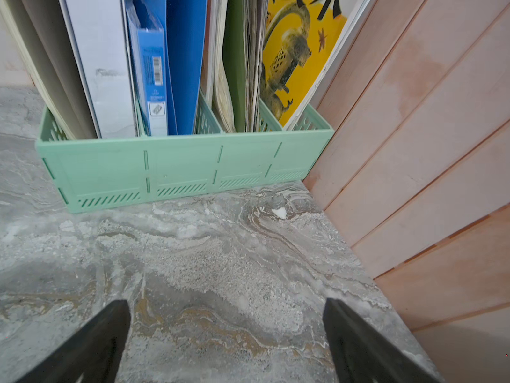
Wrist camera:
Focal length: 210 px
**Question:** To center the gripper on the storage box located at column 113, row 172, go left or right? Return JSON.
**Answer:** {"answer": "left"}

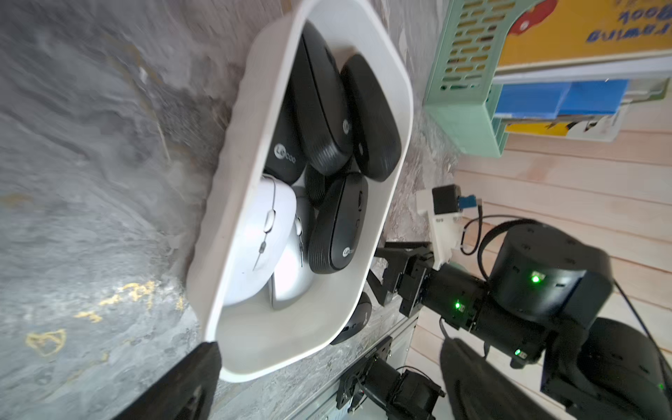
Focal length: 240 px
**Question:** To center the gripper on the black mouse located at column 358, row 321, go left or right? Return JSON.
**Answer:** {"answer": "right"}

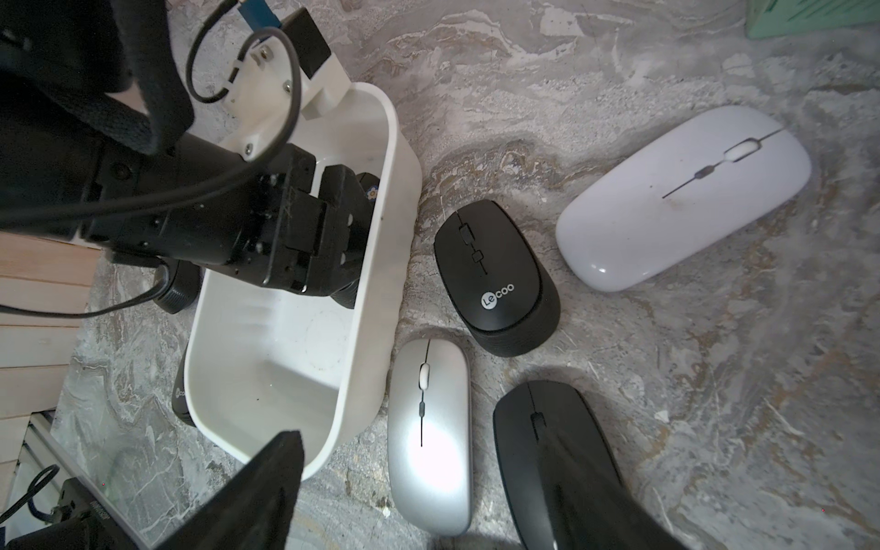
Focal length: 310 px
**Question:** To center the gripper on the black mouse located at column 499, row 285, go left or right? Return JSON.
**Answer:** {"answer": "right"}

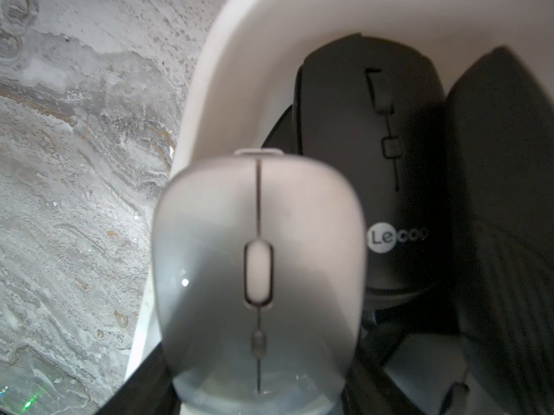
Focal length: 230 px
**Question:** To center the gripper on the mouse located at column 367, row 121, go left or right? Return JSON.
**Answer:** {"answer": "right"}

